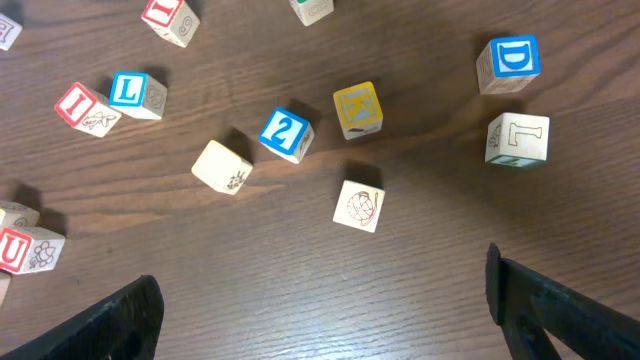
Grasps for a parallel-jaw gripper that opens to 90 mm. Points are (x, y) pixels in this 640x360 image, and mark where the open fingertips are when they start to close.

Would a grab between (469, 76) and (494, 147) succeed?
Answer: No

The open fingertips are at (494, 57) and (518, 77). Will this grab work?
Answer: No

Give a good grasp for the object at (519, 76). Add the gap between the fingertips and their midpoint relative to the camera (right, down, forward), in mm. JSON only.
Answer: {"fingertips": [[463, 59], [537, 87]], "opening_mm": 59, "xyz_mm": [143, -82, 252]}

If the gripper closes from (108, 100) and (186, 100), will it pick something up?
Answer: No

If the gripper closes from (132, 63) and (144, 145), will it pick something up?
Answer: Yes

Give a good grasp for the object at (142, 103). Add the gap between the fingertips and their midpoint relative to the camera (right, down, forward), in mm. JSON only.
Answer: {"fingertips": [[134, 140], [151, 63]], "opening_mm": 73, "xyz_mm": [-156, -69, 288]}

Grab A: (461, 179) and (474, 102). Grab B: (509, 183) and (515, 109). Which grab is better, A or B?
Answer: B

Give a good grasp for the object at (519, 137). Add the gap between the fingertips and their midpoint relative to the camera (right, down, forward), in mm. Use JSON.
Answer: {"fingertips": [[504, 107], [516, 185]], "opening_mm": 61, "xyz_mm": [146, -25, 243]}

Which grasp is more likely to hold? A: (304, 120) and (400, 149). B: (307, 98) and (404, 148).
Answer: B

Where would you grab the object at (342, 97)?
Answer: [[326, 125], [389, 107]]

